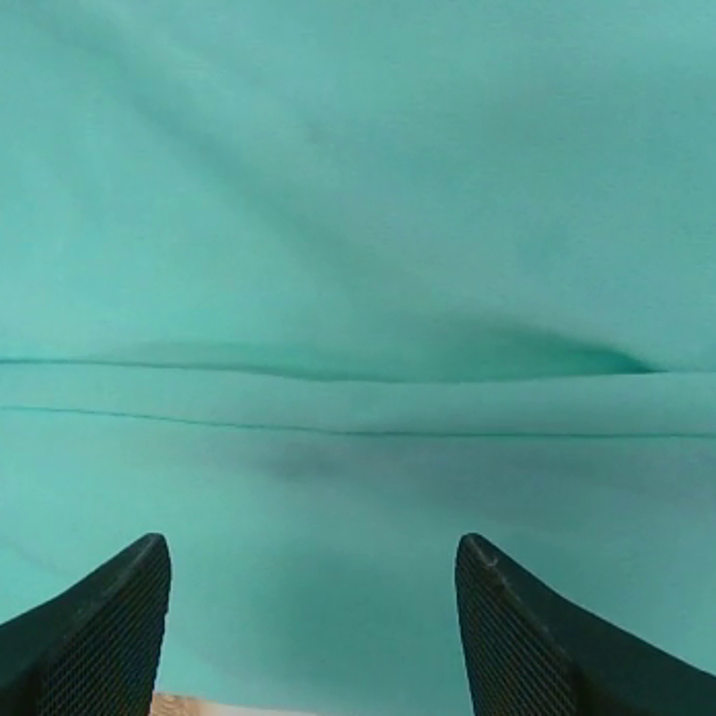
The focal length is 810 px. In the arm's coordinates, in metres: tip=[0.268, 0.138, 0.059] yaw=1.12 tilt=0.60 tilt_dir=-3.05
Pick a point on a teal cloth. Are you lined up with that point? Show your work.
Teal cloth: at (305, 264)
Where the gripper would land, going straight down: (380, 460)
Gap right in the picture ≈ -0.017 m
Gap up in the picture ≈ 0.045 m
Picture right, in the arm's axes = (cos(yaw), sin(yaw)) = (cos(1.12), sin(1.12)) = (0.436, 0.900)
Picture up, in the arm's axes = (-sin(yaw), cos(yaw)) = (-0.900, 0.436)
Move = gap right × picture right + gap up × picture up = -0.017 × (0.436, 0.900) + 0.045 × (-0.900, 0.436) = (-0.048, 0.004) m
Goal = tip + move = (0.268, 0.138) + (-0.048, 0.004) = (0.220, 0.142) m
Length of the move = √((-0.048)² + 0.004²) = 0.048 m
Lined up (within 0.02 m)? 0.048 ≥ 0.02, so no
